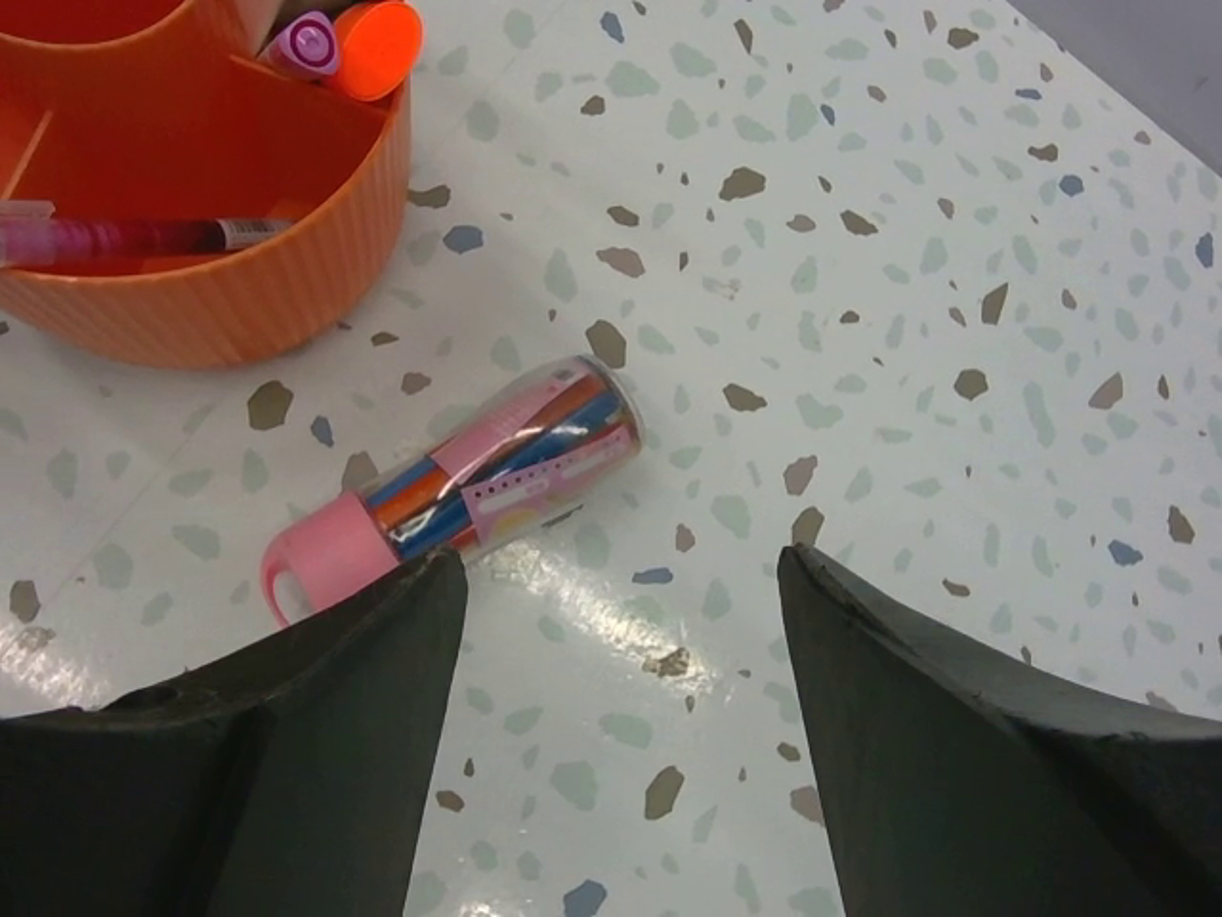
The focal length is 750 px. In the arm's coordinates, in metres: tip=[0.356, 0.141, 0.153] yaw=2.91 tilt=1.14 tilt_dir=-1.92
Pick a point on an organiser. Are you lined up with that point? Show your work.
Organiser: at (142, 113)
Spot straight below the gripper: (531, 605)
Error right in the picture ≈ -0.112 m
Error up in the picture ≈ 0.110 m
Picture right, in the arm's axes = (cos(yaw), sin(yaw)) = (cos(2.91), sin(2.91)) = (-0.973, 0.230)
Picture up, in the arm's axes = (-sin(yaw), cos(yaw)) = (-0.230, -0.973)
Move = error right × picture right + error up × picture up = -0.112 × (-0.973, 0.230) + 0.110 × (-0.230, -0.973) = (0.084, -0.133) m
Target = tip + move = (0.356, 0.141) + (0.084, -0.133) = (0.440, 0.008) m
Length of the move = √(0.084² + (-0.133)²) = 0.157 m
Lined up (within 0.02 m)? 0.157 ≥ 0.02, so no
